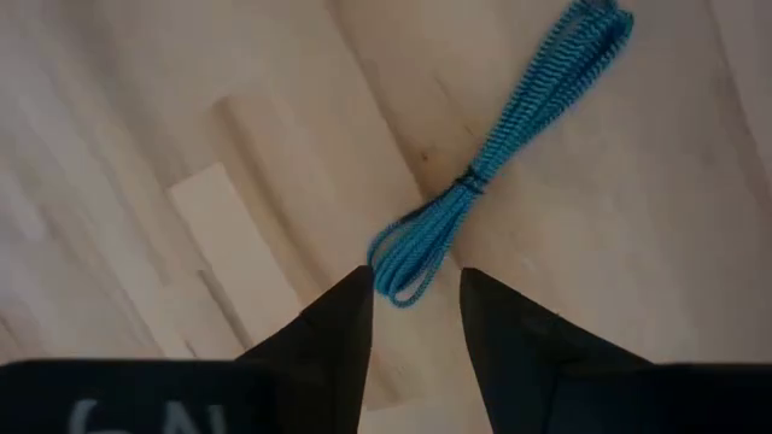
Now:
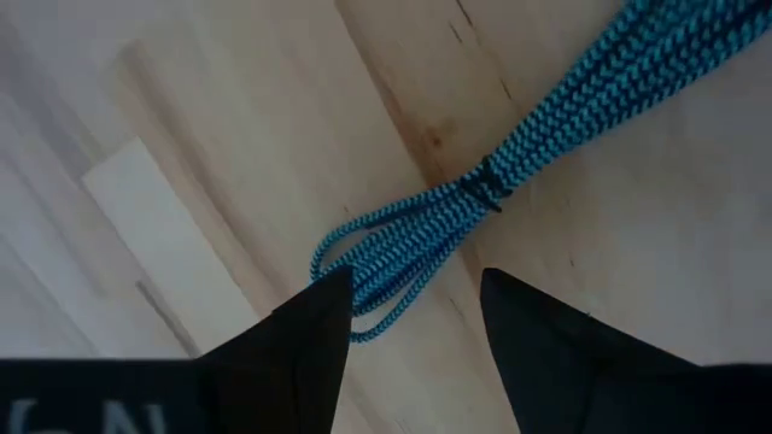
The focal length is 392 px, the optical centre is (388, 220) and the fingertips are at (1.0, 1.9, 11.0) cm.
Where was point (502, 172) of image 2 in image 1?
[480, 169]
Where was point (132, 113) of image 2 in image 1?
[217, 145]
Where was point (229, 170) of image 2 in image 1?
[287, 186]
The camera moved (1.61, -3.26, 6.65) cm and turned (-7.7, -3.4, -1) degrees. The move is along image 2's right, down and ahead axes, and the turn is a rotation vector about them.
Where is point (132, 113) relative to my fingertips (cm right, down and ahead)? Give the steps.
Match in image 1: (217, 145)
Lens distortion: small
Corrected for the turn = (217, 145) rotated by (7.7, 3.4, 1) degrees = (240, 88)
Parallax in x = 240 - 132 = 108 px
Pixels from centre = 240 - 388 = -148 px
Depth = (focal length * move right - pixels from centre * move ahead) / parallax = (392 * 1.61 - (-148) * 6.65) / 108 = (631.12 - (-984.2)) / 108 = 1615.32 / 108 = 15.0 cm
Right of the camera = (x - centre x) * depth / focal length = (132 - 388) * 15.0 / 392 = -9.8 cm
Down from the camera = (y - centre y) * depth / focal length = (113 - 220) * 15.0 / 392 = -4.1 cm
Offset = (right, down, depth) - fingertips = (-9.8, -4.1, 15.0) - (1.0, 1.9, 11.0) = (-10.8, -6.0, 4.0) cm
Would closing now pinch that exact spot? no
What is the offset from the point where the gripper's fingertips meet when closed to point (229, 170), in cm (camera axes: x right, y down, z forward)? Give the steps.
Match in image 1: (287, 186)
Lens distortion: small
Corrected for the turn = (287, 186) rotated by (7.7, 3.4, 1) degrees = (311, 131)
Parallax in x = 311 - 229 = 82 px
Pixels from centre = 311 - 388 = -77 px
Depth = (focal length * move right - pixels from centre * move ahead) / parallax = (392 * 1.61 - (-77) * 6.65) / 82 = (631.12 - (-512.05)) / 82 = 1143.17 / 82 = 13.9 cm
Right of the camera = (x - centre x) * depth / focal length = (229 - 388) * 13.9 / 392 = -5.6 cm
Down from the camera = (y - centre y) * depth / focal length = (170 - 220) * 13.9 / 392 = -1.8 cm
Offset = (right, down, depth) - fingertips = (-5.6, -1.8, 13.9) - (1.0, 1.9, 11.0) = (-6.6, -3.7, 2.9) cm
Would closing now pinch that exact spot? no
